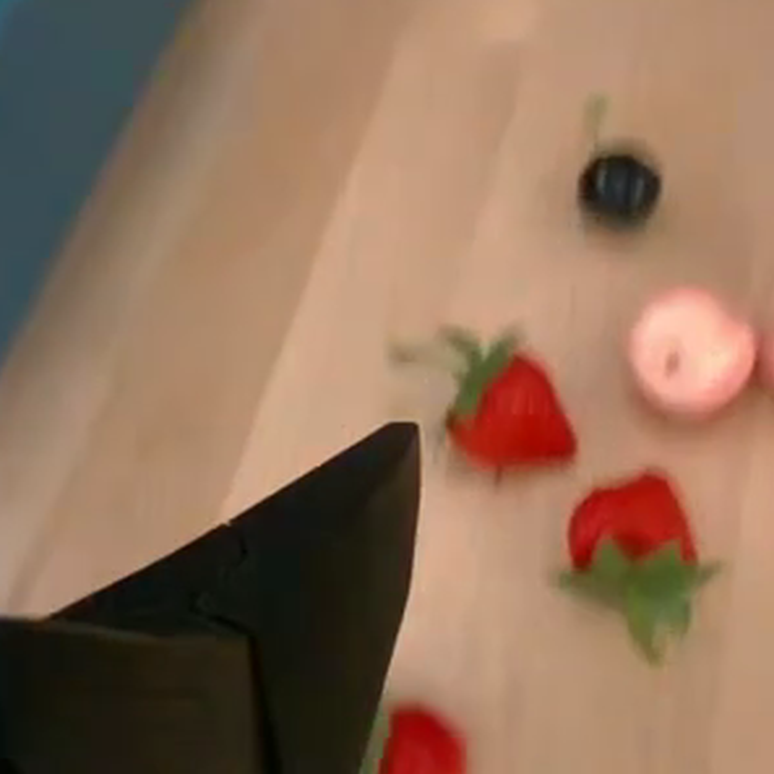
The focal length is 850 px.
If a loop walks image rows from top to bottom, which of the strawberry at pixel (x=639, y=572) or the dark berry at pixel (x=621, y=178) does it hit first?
the dark berry
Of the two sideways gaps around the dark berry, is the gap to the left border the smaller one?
no
